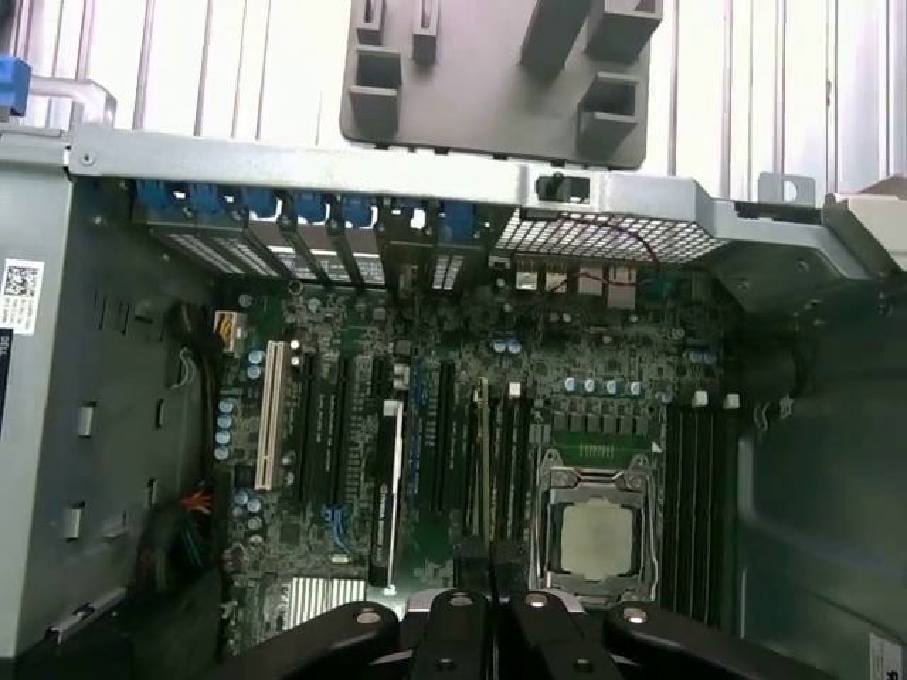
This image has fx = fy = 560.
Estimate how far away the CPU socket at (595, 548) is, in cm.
33.4
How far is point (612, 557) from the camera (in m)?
0.34
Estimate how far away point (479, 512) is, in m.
0.34
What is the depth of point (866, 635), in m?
0.24
